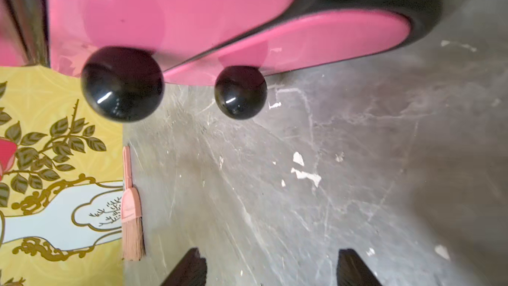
Distance of the round knob at pixel 121,75 from the lens?
9.3 cm

Sideways distance, fingertips to the round knob at pixel 121,75?
5.5 cm to the left

